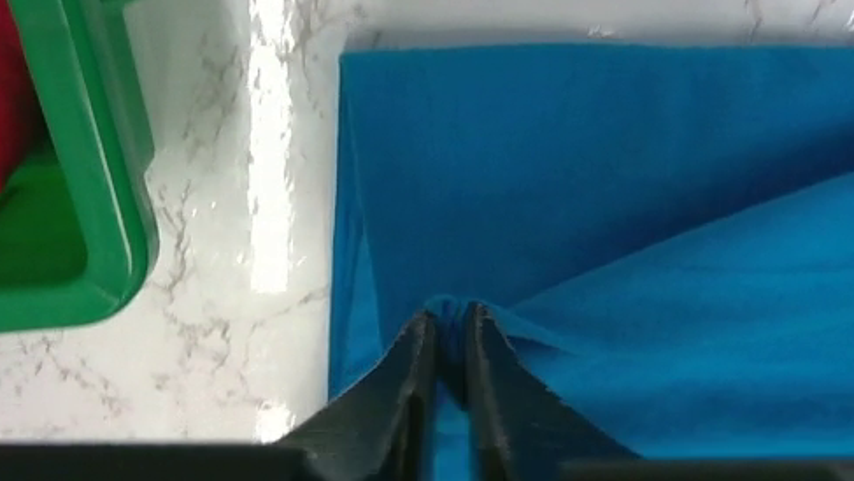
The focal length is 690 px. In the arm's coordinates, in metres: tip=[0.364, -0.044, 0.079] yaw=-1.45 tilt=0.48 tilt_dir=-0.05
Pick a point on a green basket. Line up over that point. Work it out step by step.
Green basket: at (79, 130)
Spot straight below the gripper: (448, 323)
Offset right in the image ≈ -0.069 m
Offset up in the image ≈ 0.045 m
Image right, in the arm's axes = (cos(yaw), sin(yaw)) = (cos(-1.45), sin(-1.45)) = (0.121, -0.993)
Image up, in the arm's axes = (-sin(yaw), cos(yaw)) = (0.993, 0.121)
Move = offset right · image right + offset up · image up = -0.069 · (0.121, -0.993) + 0.045 · (0.993, 0.121) = (0.036, 0.074) m
Target = tip + move = (0.364, -0.044) + (0.036, 0.074) = (0.400, 0.030) m
Length of the move = √(0.036² + 0.074²) = 0.082 m
Lined up to begin with (within 0.02 m)? 0.082 ≥ 0.02, so no
